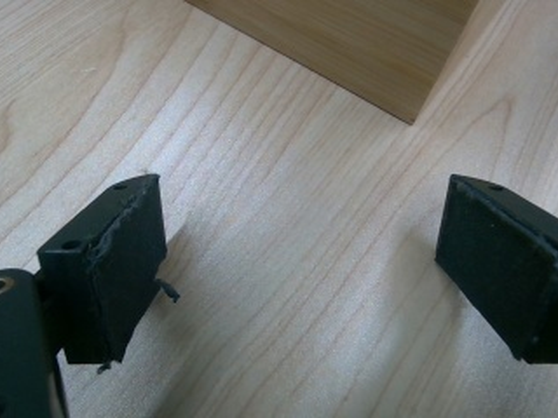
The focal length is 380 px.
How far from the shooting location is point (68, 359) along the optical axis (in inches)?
2.62

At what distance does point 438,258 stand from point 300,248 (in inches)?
1.44

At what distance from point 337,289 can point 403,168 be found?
4.3cm

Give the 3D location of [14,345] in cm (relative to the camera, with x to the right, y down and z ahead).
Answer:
(-3.5, 1.8, 5.0)

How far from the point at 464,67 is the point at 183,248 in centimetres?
11.3

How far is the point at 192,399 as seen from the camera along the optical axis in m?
0.087

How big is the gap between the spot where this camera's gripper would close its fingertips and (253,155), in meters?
0.025

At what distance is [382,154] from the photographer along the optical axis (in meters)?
0.116

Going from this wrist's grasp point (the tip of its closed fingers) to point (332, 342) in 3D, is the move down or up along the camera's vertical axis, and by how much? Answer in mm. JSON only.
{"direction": "down", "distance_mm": 31}

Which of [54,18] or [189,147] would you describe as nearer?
[189,147]

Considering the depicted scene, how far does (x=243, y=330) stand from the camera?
3.69 inches

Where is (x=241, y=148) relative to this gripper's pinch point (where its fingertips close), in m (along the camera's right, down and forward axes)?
(-0.020, -0.021, 0.005)

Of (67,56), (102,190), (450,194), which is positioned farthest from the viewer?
(67,56)

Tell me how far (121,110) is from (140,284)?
0.221 ft

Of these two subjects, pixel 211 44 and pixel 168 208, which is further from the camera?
pixel 211 44

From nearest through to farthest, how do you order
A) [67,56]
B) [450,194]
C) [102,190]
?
[450,194] → [102,190] → [67,56]

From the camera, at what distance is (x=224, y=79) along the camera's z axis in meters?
0.128

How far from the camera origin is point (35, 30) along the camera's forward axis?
13.7cm

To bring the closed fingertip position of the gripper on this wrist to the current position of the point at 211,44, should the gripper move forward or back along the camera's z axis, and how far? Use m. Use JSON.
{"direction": "forward", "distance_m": 0.023}

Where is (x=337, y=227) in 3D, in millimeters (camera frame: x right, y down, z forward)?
(16, 5, 106)

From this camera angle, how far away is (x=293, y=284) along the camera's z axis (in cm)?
9.9

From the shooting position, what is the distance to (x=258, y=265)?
10.1 cm

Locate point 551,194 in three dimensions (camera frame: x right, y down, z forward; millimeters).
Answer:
(80, -4, 111)

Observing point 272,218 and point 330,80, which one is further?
point 330,80

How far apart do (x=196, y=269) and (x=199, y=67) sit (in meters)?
0.072

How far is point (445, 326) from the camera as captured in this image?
0.095 m
